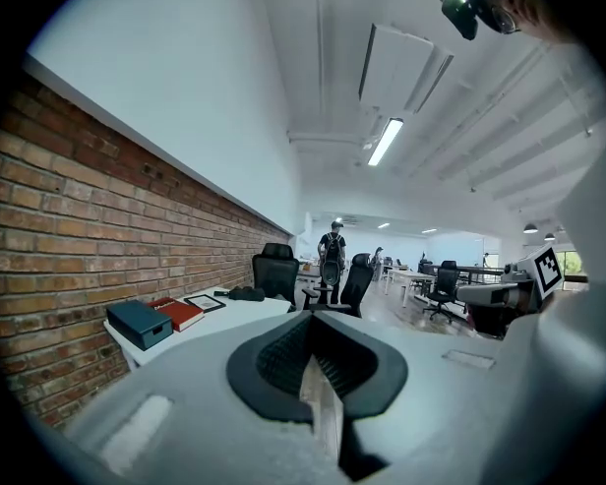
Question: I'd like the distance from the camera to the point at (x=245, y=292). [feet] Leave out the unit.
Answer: 2.9

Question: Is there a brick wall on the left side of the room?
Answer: Yes, there is.

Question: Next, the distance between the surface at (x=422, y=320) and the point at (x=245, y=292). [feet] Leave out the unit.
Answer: 10.2

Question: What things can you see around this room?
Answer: I can see a brick wall, white tables, black office chairs, a blue box, a red item, people, ceiling lights and a black-and-white square marker.

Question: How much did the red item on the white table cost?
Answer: I can't tell its price from the photo.

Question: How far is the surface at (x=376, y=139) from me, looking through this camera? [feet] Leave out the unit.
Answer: 5.8

